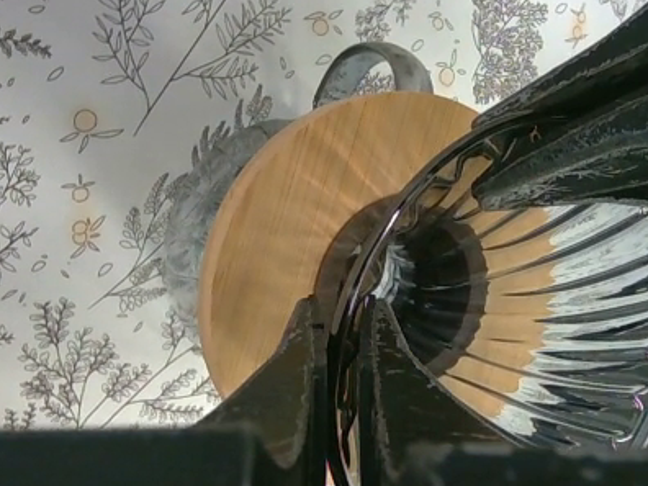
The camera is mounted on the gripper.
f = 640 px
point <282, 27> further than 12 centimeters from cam Yes.
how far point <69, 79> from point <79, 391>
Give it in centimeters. The distance is about 12.0 centimeters.
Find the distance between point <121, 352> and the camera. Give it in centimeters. Approximately 26.2 centimeters.
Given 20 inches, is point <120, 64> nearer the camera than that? Yes.
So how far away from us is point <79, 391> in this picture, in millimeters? Roughly 257 millimeters from the viewpoint.
